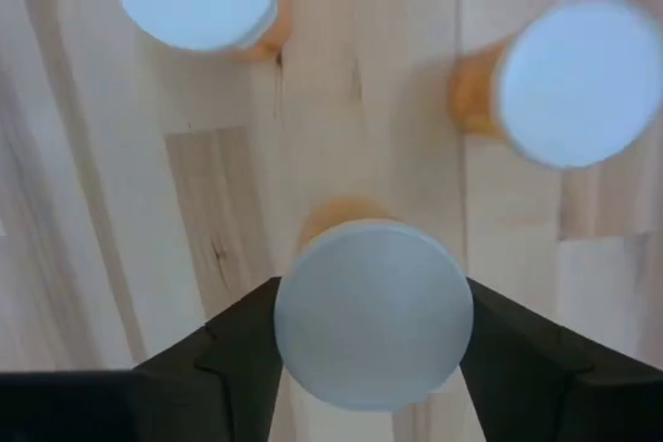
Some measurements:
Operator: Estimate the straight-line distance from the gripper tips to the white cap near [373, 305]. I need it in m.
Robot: 0.025 metres
